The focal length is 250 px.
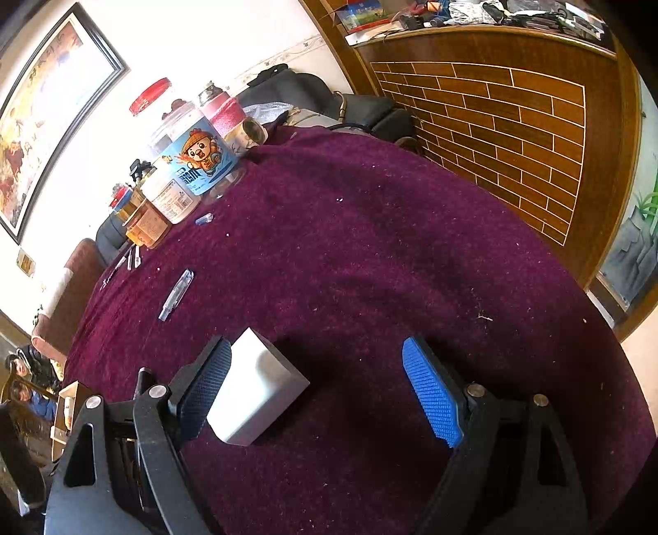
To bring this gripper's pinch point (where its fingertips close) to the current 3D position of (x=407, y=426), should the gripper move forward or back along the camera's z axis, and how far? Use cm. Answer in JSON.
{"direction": "back", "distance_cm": 3.5}

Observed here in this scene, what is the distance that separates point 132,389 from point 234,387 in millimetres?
198

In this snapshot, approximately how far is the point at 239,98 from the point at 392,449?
159.2cm

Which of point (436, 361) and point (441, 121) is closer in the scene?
point (436, 361)

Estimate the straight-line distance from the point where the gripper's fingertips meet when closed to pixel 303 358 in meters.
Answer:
0.022

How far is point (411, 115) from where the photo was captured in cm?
87.0

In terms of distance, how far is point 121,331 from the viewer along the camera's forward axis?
11.99 inches

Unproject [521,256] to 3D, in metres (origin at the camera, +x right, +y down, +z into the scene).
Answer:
(0.113, -0.008, 0.105)

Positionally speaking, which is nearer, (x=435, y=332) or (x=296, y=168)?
(x=435, y=332)

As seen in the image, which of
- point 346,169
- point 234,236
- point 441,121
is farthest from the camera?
point 441,121

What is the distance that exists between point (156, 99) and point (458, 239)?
425 mm

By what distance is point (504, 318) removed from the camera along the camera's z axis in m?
0.095

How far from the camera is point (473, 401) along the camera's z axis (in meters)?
0.062

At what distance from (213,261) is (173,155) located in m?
0.197

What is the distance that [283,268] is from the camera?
0.201 m

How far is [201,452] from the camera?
0.129 m

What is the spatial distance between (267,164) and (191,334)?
9.73 inches

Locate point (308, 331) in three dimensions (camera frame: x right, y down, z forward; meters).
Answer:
(-0.004, 0.038, 0.153)

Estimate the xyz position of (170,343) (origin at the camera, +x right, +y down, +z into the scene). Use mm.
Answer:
(-145, 73, 217)

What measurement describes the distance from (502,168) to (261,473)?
88.8 centimetres

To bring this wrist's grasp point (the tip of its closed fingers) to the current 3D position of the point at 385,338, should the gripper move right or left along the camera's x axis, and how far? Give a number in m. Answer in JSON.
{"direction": "right", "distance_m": 0.036}

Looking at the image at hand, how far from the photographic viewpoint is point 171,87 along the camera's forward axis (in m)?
0.269

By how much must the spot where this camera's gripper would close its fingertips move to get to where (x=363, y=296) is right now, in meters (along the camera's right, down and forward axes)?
(0.028, -0.021, 0.021)

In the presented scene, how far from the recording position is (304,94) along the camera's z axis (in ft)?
3.763

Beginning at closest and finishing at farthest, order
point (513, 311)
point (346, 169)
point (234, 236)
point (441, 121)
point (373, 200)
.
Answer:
point (513, 311) → point (373, 200) → point (346, 169) → point (234, 236) → point (441, 121)

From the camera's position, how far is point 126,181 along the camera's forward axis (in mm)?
1299

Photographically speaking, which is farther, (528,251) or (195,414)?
(528,251)
